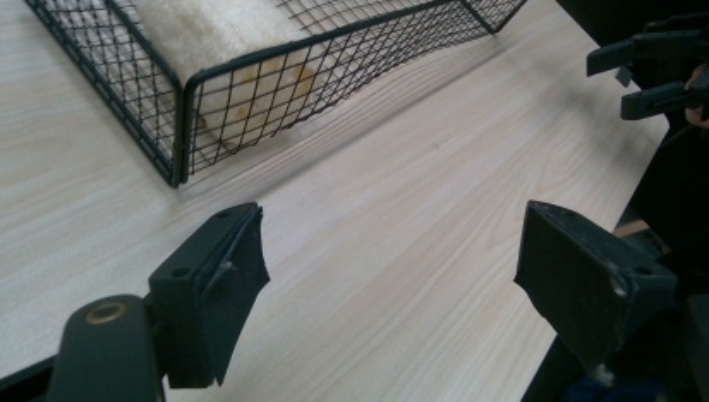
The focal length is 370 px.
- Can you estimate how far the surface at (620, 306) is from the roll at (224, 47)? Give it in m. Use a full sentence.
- The vector from the roll at (224, 47) to the surface at (620, 306) has a length of 0.164m.
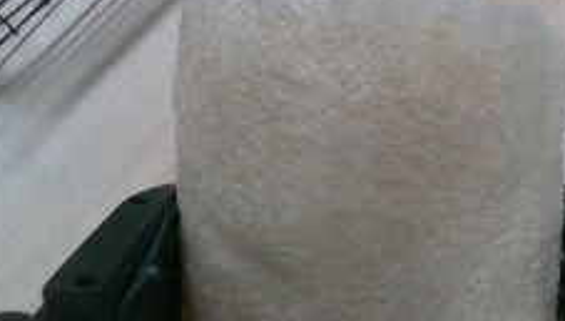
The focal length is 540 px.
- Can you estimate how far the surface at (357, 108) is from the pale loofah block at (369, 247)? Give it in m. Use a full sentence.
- The vector from the pale loofah block at (369, 247) to the surface at (357, 108) has a length of 0.018m.
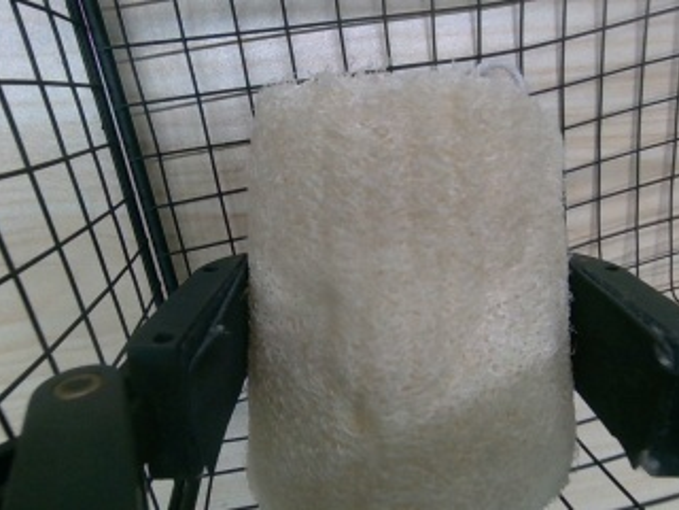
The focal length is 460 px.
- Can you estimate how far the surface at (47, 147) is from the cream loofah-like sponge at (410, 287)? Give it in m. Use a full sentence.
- The vector from the cream loofah-like sponge at (410, 287) to the surface at (47, 147) has a length of 0.105m.
